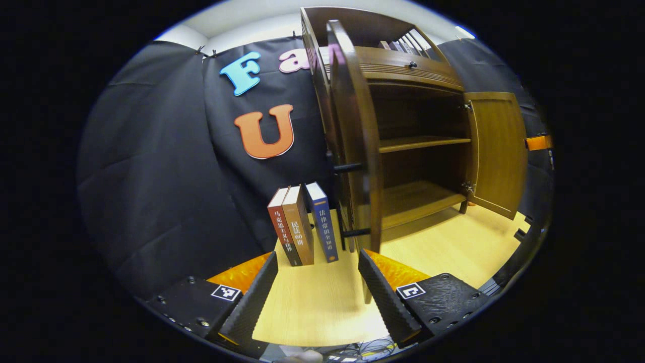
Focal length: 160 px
How do the spot at 302,179 and the spot at 302,295 compare, which is closer to the camera?
Answer: The spot at 302,295
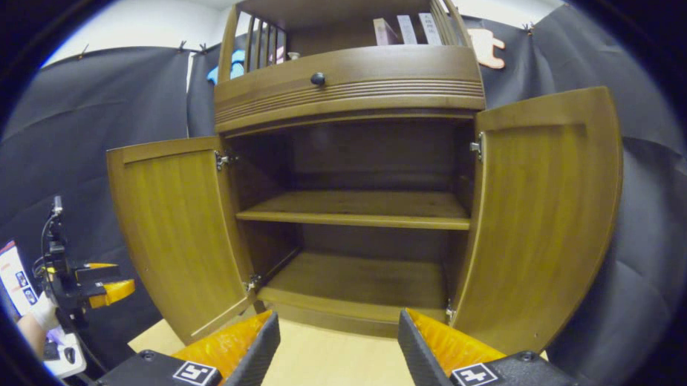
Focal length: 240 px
How do the spot at 310,281 and the small knob at 317,79 compare, which is closer to the camera?
Answer: The small knob at 317,79
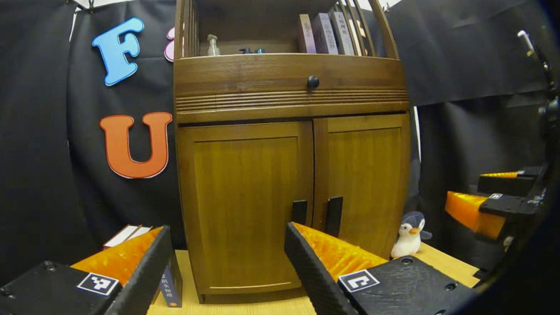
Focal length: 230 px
How do the shoe cabinet at 291,153 and the spot at 145,75 compare, which is closer to the camera?
Answer: The shoe cabinet at 291,153
